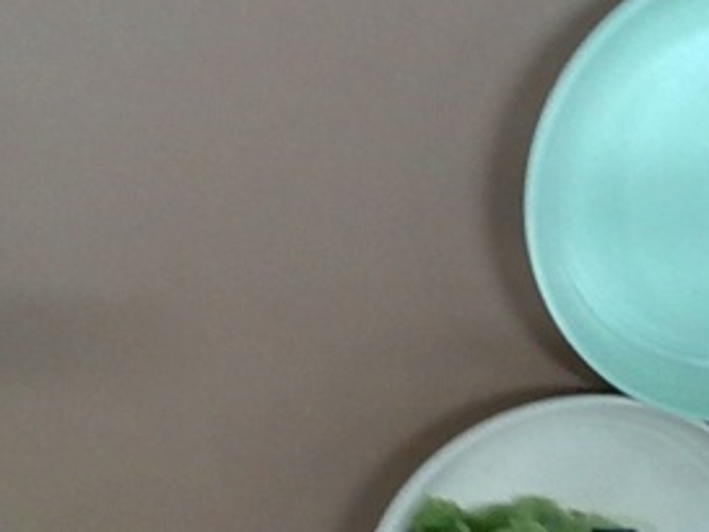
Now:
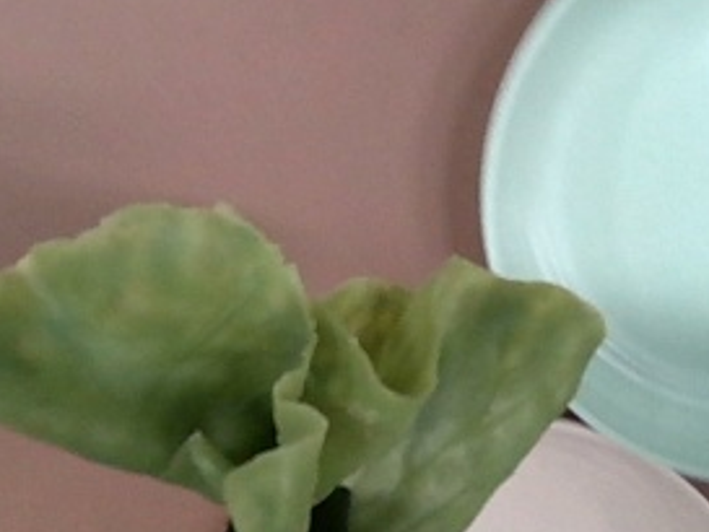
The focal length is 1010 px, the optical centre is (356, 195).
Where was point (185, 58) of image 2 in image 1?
[269, 151]
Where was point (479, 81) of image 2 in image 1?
[507, 136]
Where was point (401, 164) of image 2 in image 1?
[453, 211]
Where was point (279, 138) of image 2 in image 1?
[353, 204]
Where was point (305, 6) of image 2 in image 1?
[361, 96]
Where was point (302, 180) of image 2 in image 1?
[375, 234]
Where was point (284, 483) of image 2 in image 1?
moved
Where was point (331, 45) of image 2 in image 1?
[386, 124]
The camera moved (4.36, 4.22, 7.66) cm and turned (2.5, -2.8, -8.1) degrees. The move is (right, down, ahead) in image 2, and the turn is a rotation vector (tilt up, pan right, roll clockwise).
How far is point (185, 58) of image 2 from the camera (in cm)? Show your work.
In image 1: (269, 151)
Lens distortion: small
Corrected for the turn = (269, 151) rotated by (-2.5, 2.8, 8.1) degrees = (322, 187)
Parallax in x = 322 − 185 = 137 px
Pixels from centre = 322 − 356 = -34 px
Depth = (focal length × move right − pixels from centre × move ahead) ÷ parallax = (1010 × 4.36 − (-34) × 7.66) ÷ 137 = (4403.6 − (-260.44)) ÷ 137 = 4664.04 ÷ 137 = 34.0 cm
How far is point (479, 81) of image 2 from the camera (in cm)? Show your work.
In image 1: (507, 136)
Lens distortion: small
Corrected for the turn = (507, 136) rotated by (-2.5, 2.8, 8.1) degrees = (561, 205)
Parallax in y = 205 − 81 = 124 px
Pixels from centre = 205 − 195 = 10 px
Depth = (focal length × move down − pixels from centre × move ahead) ÷ parallax = (1010 × 4.22 − 10 × 7.66) ÷ 124 = (4262.2 − 76.6) ÷ 124 = 4185.6 ÷ 124 = 33.8 cm
